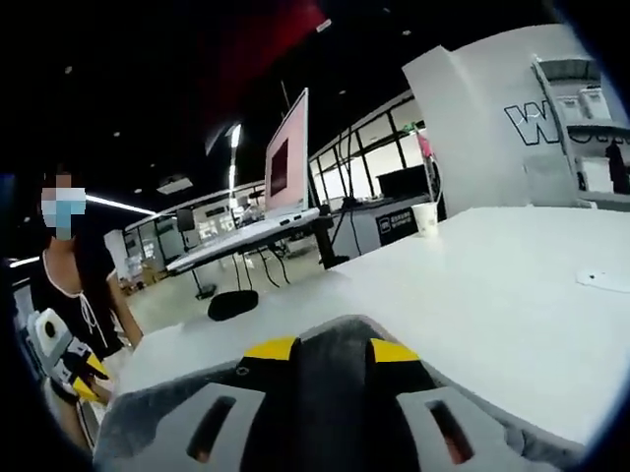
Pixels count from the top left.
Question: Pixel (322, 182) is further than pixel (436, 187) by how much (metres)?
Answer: approximately 3.48 m

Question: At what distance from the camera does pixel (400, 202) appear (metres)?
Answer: approximately 2.09 m

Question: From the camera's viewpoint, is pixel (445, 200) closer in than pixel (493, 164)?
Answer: no

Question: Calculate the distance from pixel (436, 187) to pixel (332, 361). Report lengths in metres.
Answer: approximately 2.53 m

